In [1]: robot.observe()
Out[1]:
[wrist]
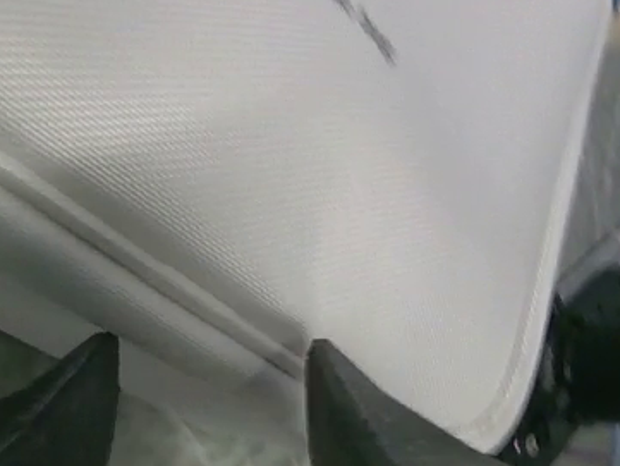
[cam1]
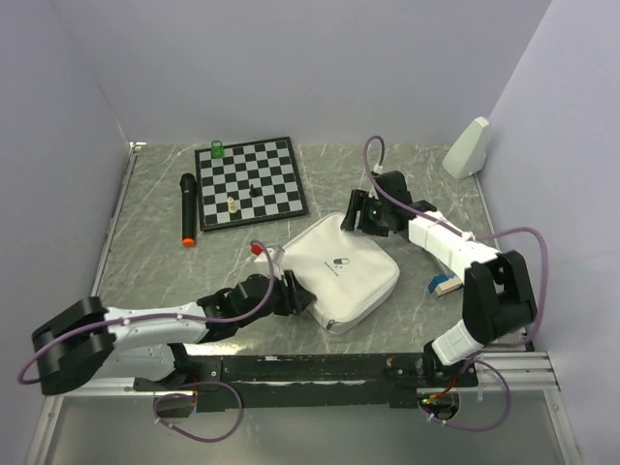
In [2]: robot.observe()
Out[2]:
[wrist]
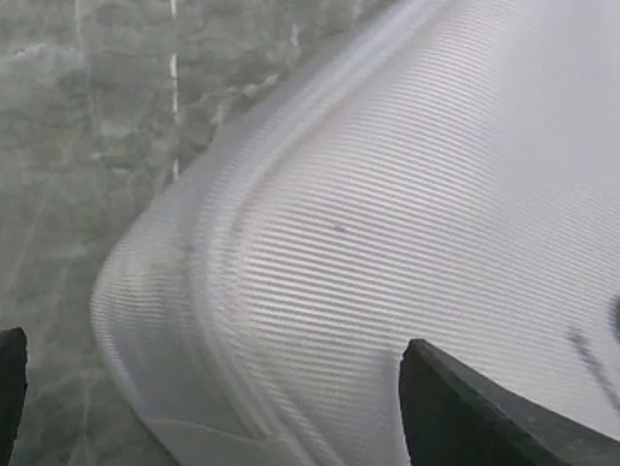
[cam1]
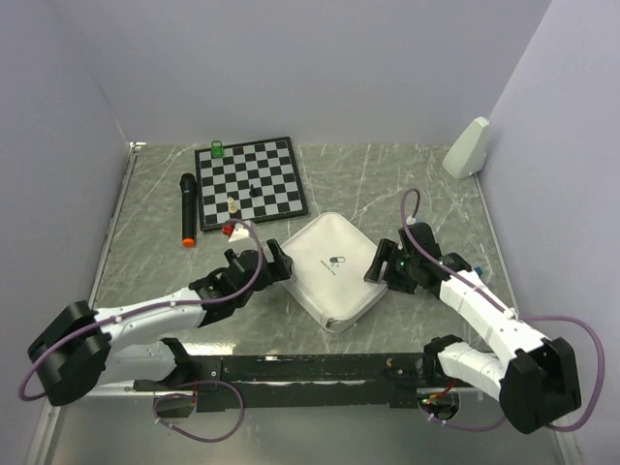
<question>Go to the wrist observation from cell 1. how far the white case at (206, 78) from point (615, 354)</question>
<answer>34.5 centimetres</answer>
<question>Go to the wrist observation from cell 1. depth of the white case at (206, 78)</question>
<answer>13.3 centimetres</answer>
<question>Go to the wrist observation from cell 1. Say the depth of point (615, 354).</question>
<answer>40.0 centimetres</answer>
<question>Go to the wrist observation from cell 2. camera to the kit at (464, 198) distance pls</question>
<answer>18.7 centimetres</answer>
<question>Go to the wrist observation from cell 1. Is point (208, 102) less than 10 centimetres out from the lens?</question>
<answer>no</answer>
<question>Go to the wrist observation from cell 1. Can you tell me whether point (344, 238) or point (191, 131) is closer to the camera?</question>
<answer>point (191, 131)</answer>
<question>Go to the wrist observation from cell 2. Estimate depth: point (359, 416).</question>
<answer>15.6 centimetres</answer>
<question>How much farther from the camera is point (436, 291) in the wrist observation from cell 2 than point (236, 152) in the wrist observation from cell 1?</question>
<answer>3.8 centimetres</answer>
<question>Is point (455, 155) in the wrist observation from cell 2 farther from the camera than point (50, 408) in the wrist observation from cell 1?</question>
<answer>yes</answer>
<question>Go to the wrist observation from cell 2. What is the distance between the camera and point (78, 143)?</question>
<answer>22.4 centimetres</answer>
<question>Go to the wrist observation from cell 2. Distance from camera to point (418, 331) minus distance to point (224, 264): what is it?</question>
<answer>2.7 centimetres</answer>
